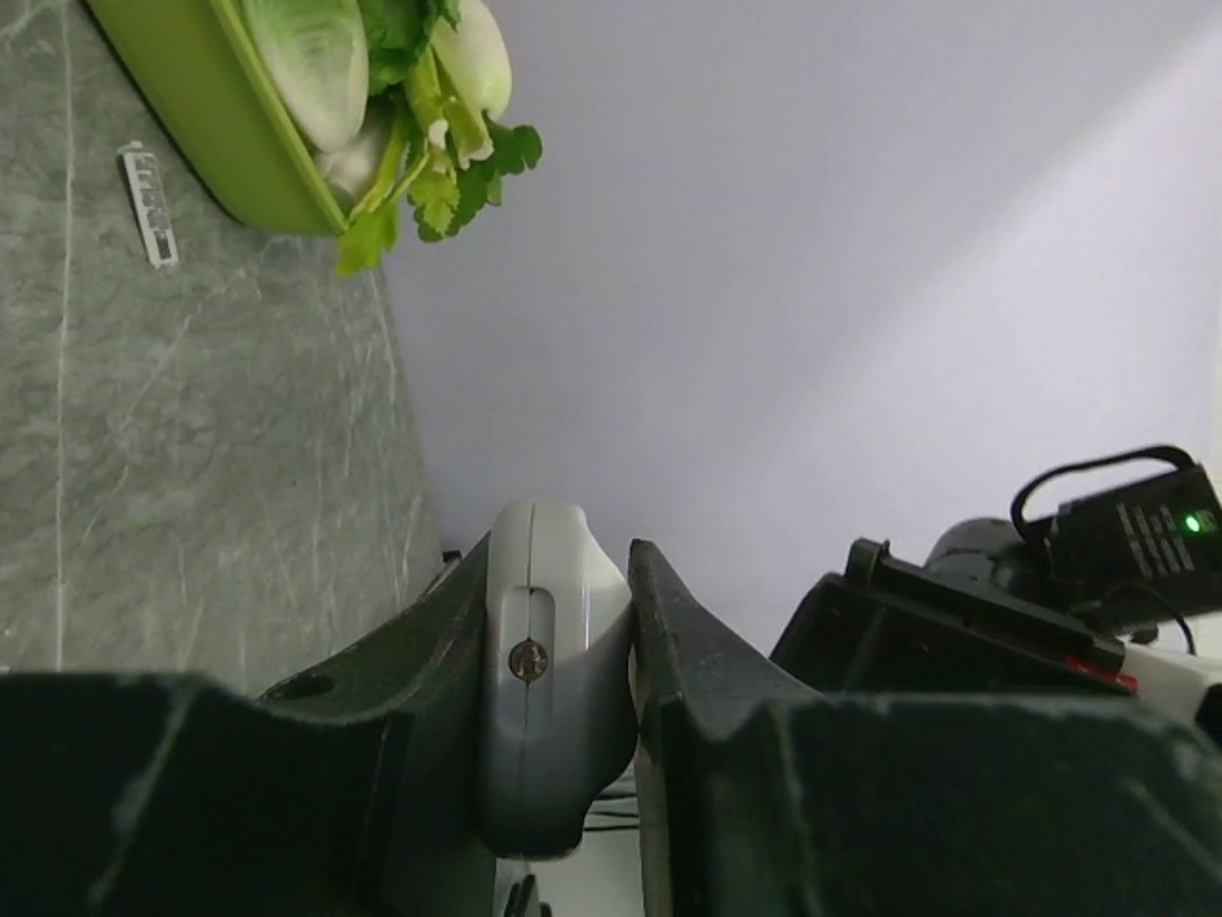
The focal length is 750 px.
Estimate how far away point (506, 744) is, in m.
0.094
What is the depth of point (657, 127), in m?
0.734
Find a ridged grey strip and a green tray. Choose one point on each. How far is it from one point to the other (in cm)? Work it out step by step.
Ridged grey strip: at (151, 201), depth ~ 38.6 cm
Green tray: at (201, 106), depth ~ 38.8 cm
Difference across the image ~ 5.7 cm
Depth difference = 38.8 - 38.6 = 0.2 cm
Distance = sqrt(difference across the image**2 + depth difference**2) = sqrt(5.7**2 + 0.2**2) = 5.7 cm
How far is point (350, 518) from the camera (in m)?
0.584
